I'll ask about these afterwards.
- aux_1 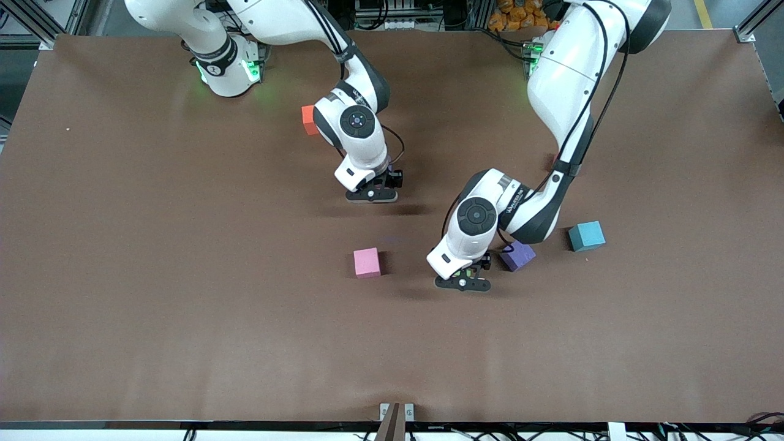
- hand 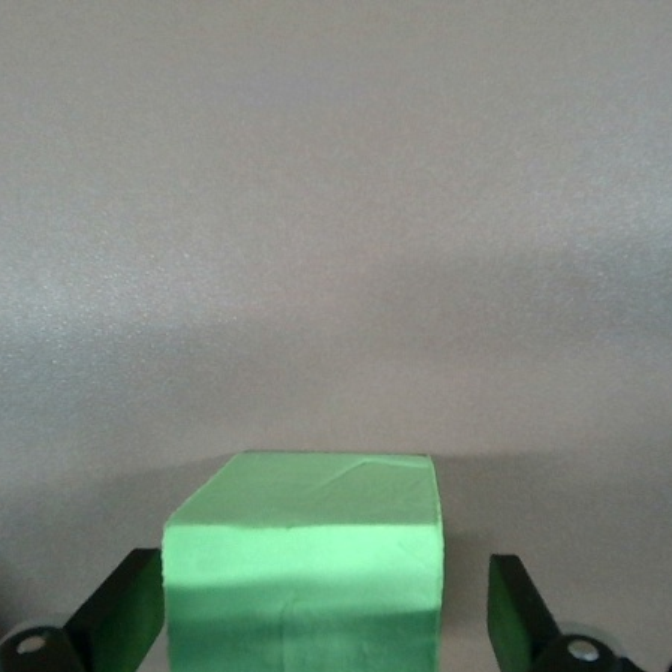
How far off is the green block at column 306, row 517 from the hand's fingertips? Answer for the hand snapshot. 2 inches.
